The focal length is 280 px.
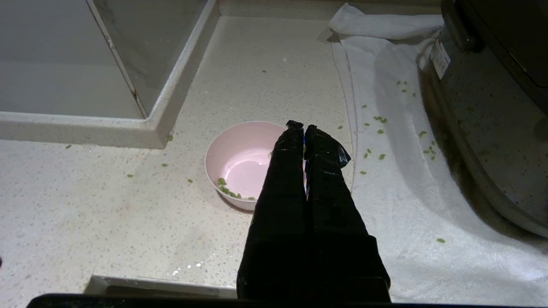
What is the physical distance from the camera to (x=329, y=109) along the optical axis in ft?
1.47

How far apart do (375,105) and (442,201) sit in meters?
0.18

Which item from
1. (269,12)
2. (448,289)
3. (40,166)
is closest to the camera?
(448,289)

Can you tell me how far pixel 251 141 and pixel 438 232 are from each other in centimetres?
25.5

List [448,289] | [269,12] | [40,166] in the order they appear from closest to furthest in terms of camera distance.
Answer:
[448,289]
[40,166]
[269,12]

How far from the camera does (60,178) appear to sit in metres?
0.38

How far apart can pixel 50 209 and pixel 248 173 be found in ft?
0.86

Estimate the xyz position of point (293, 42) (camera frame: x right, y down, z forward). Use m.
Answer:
(0.032, -0.229, 0.545)

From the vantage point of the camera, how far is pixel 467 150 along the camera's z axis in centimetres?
32.4

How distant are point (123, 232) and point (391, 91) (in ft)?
1.45

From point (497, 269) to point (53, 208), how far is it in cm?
53.0

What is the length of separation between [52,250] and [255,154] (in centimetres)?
27.2

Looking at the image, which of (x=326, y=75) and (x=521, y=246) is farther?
(x=326, y=75)

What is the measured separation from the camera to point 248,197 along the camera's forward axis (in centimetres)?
35.0

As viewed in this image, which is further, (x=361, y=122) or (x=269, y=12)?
(x=269, y=12)

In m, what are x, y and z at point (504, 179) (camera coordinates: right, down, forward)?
(0.232, 0.022, 0.280)

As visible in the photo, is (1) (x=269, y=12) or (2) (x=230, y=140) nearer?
(2) (x=230, y=140)

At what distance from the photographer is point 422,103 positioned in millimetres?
432

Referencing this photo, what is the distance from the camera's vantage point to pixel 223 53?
53.6 centimetres

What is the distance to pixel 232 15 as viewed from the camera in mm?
622

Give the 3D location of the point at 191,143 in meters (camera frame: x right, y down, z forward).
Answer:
(-0.129, -0.022, 0.411)

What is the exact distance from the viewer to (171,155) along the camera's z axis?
0.40 meters

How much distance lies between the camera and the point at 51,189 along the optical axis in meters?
0.37
